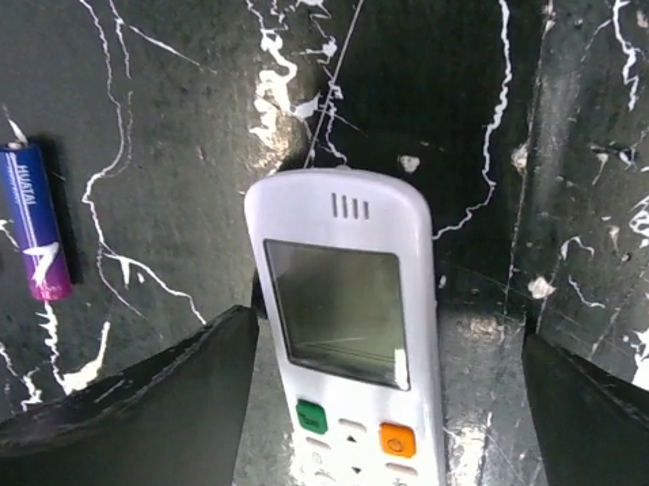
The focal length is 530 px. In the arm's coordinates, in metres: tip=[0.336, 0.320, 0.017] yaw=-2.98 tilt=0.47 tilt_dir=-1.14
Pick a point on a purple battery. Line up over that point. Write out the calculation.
Purple battery: at (30, 216)
Going straight down, the gripper lands at: (388, 351)
Offset right in the image: about -0.093 m
Offset up in the image: about 0.038 m
Image right, in the arm's axes = (cos(yaw), sin(yaw)) = (cos(-2.98), sin(-2.98)) = (-0.987, -0.161)
Image up, in the arm's axes = (-sin(yaw), cos(yaw)) = (0.161, -0.987)
Move = offset right * image right + offset up * image up = -0.093 * (-0.987, -0.161) + 0.038 * (0.161, -0.987) = (0.098, -0.023) m
New position = tip + move = (0.336, 0.320) + (0.098, -0.023) = (0.434, 0.297) m
Length of the move = sqrt(0.098^2 + (-0.023)^2) = 0.101 m
Lined up to begin with (within 0.02 m)? 0.101 >= 0.02, so no
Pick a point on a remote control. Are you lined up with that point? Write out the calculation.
Remote control: at (352, 413)
Going straight down, the gripper lands at: (388, 351)
Offset right in the image: about -0.007 m
Offset up in the image: about -0.009 m
Image right, in the arm's axes = (cos(yaw), sin(yaw)) = (cos(-2.98), sin(-2.98)) = (-0.987, -0.161)
Image up, in the arm's axes = (-sin(yaw), cos(yaw)) = (0.161, -0.987)
Move = offset right * image right + offset up * image up = -0.007 * (-0.987, -0.161) + (-0.009) * (0.161, -0.987) = (0.005, 0.010) m
New position = tip + move = (0.336, 0.320) + (0.005, 0.010) = (0.341, 0.330) m
Length of the move = sqrt(0.005^2 + 0.010^2) = 0.011 m
Lined up (within 0.02 m)? 0.011 < 0.02, so yes
